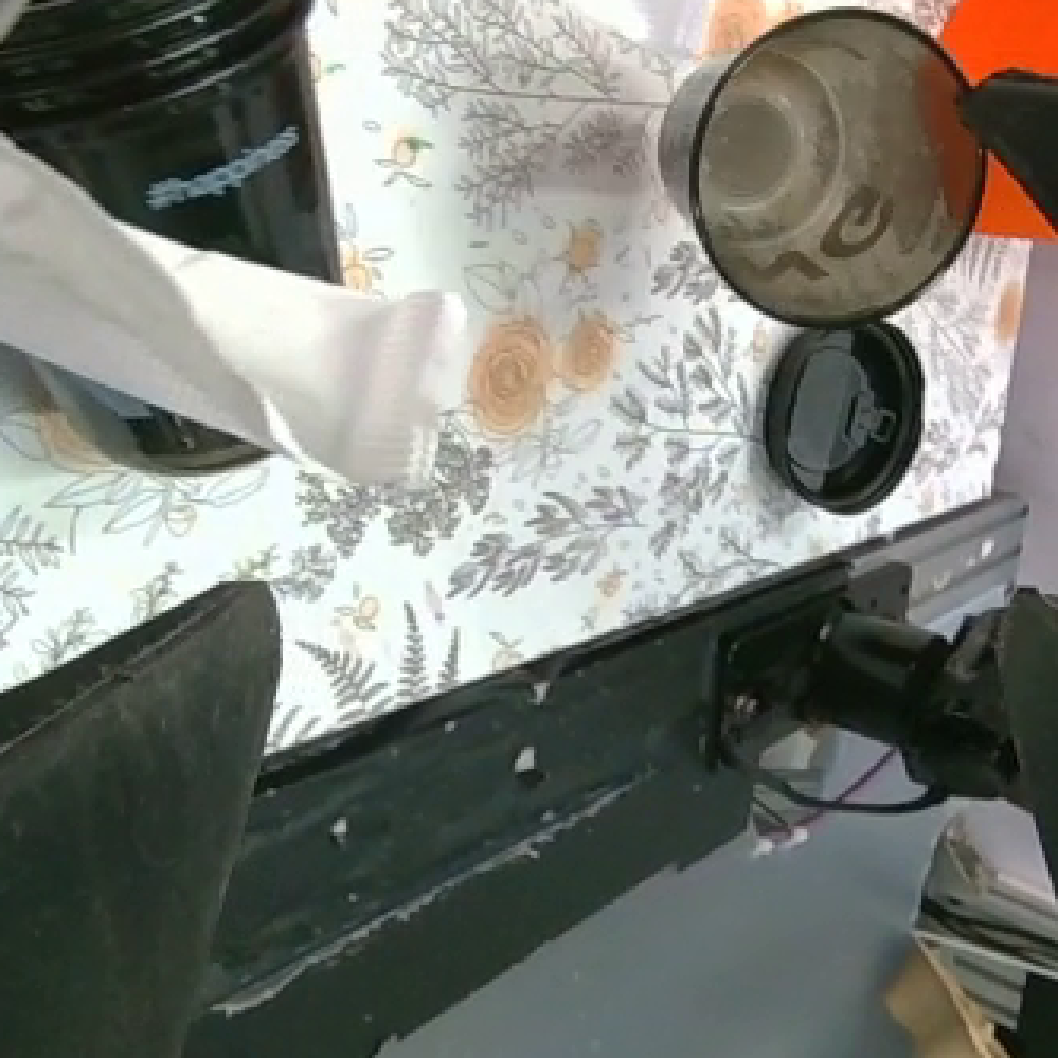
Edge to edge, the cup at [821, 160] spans 0.082 m.
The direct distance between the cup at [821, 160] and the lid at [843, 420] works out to 0.238 m.
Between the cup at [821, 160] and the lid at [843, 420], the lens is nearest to the cup.
